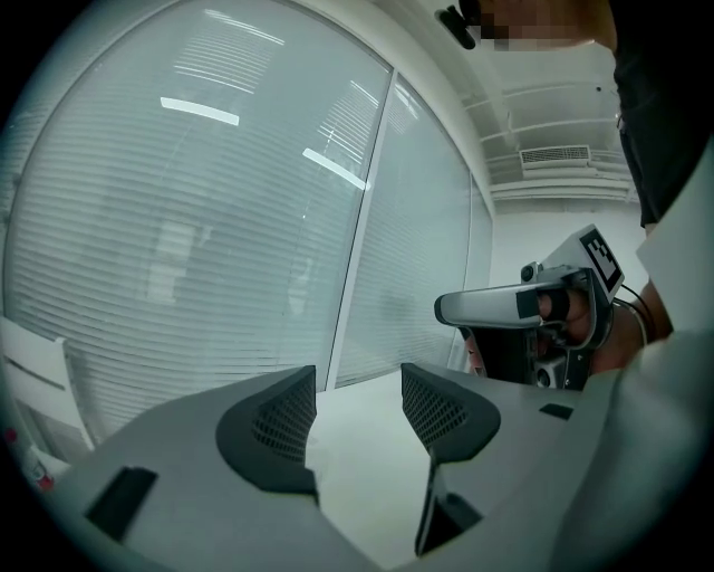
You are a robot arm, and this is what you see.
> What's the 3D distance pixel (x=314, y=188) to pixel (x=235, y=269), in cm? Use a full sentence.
Measured point to point, pixel (x=314, y=188) and pixel (x=235, y=269) are 28.9 cm apart.
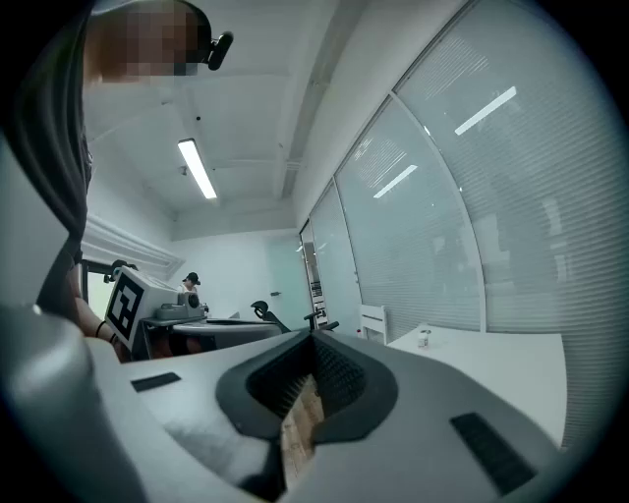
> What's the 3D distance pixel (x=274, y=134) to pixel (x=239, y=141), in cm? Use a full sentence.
Measured point to point, pixel (x=274, y=134) and pixel (x=239, y=141) are 61.4 cm apart.
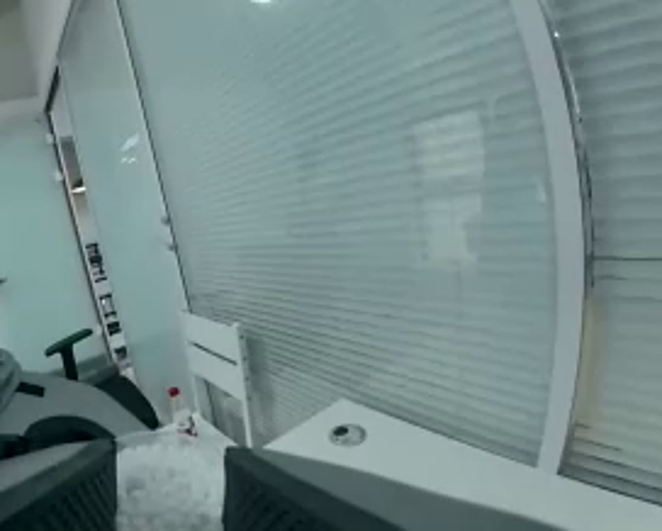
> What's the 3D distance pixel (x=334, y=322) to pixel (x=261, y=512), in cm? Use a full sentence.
Measured point to point, pixel (x=334, y=322) and pixel (x=261, y=512) are 67.8 cm apart.
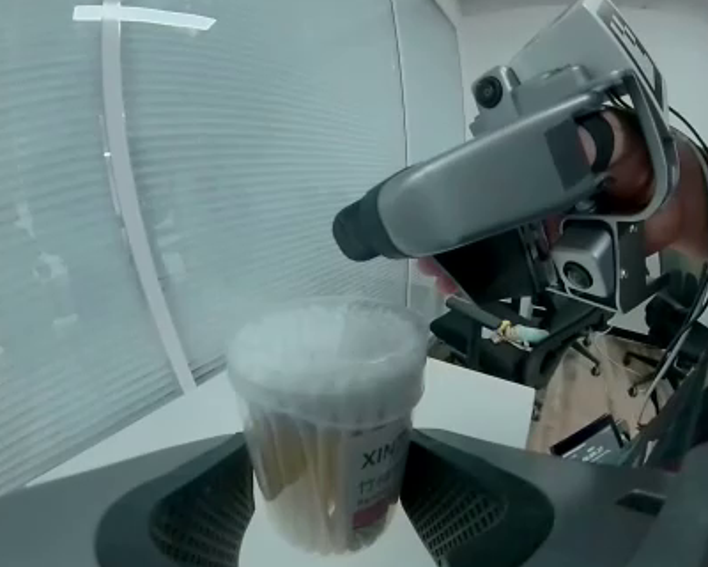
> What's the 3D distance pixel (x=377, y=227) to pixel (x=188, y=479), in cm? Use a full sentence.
Measured point to point, pixel (x=377, y=227) and pixel (x=188, y=479) are 8.4 cm apart.
